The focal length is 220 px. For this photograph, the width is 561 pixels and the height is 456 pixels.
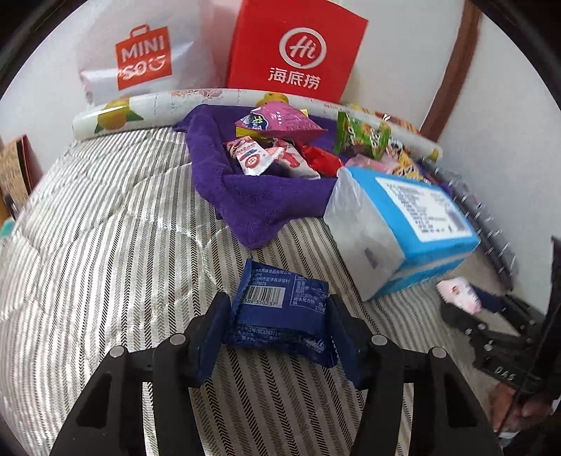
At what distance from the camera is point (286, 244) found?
0.164 metres

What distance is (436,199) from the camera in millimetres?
162

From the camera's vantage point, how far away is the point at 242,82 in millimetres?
292

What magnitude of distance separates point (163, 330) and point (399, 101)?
0.768 m

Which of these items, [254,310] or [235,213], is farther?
[235,213]

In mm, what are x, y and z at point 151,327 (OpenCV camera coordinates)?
(-72, 48, 102)

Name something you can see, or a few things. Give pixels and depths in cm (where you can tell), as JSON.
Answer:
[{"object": "rolled lemon-print mat", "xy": [140, 109], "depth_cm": 21.6}, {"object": "purple towel", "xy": [267, 196], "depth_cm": 14.6}, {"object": "dark blue snack packet", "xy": [277, 291], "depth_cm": 11.2}, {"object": "red paper bag", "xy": [295, 53]}, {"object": "white shopping bag", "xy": [144, 60]}]

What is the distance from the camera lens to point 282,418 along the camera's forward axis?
0.279 ft

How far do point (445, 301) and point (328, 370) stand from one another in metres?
0.137

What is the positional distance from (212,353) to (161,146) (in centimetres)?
25.6

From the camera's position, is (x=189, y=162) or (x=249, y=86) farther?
(x=249, y=86)

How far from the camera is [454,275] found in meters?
0.190

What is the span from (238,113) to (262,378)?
0.316m

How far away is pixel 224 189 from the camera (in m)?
0.133

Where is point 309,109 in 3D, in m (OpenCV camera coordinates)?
(0.054, -0.221, 0.305)

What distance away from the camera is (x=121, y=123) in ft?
0.716

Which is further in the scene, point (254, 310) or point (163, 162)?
point (163, 162)

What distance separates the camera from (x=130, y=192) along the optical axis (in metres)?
0.167
